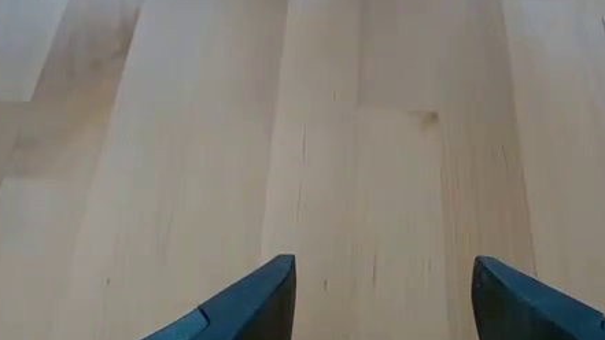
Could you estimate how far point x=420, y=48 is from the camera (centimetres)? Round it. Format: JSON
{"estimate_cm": 28}
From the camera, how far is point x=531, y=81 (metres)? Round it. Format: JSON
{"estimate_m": 0.27}
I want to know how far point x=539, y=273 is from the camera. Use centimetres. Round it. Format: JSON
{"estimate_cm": 22}
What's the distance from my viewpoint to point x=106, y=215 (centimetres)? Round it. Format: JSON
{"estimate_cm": 24}
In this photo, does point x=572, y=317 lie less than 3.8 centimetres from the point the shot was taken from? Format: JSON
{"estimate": false}
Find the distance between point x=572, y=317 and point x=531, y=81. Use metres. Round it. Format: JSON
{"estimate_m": 0.24}
